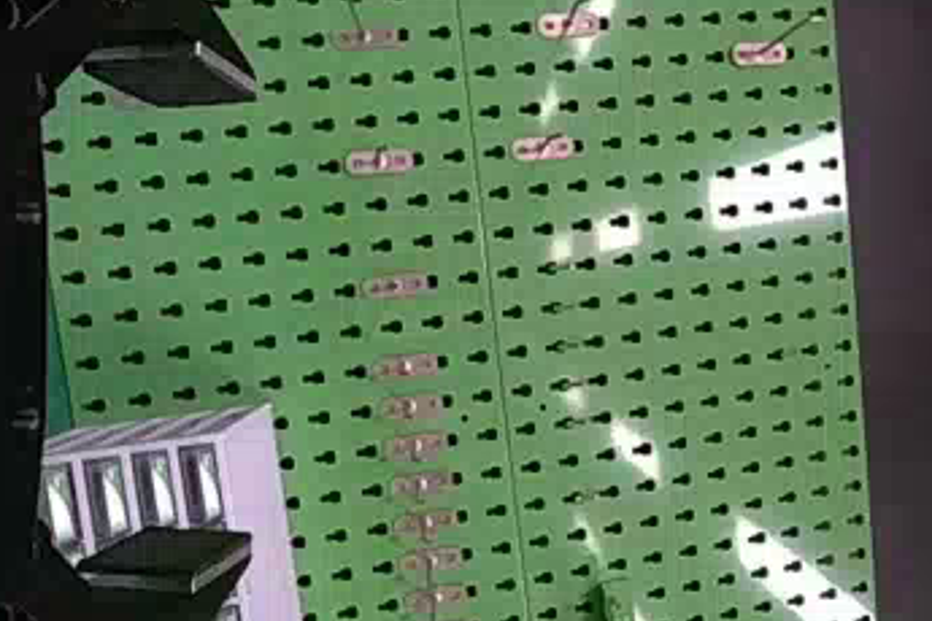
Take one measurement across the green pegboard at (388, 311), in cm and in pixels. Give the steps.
Actual size ≈ 99.7 cm
Opposite edges: (62, 314), (853, 307)
Apparent size = sqrt((853 - 62)^2 + (314 - 307)^2) = 791 px
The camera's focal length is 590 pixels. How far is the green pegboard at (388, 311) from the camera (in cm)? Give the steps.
Distance = focal length * actual size / apparent size = 590 * 99.7 / 791 = 74.4 cm
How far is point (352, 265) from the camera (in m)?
0.705
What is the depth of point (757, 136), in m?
0.781
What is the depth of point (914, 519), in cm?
190.4
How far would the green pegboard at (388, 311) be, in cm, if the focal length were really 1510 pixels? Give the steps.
Distance = focal length * actual size / apparent size = 1510 * 99.7 / 791 = 190.3 cm
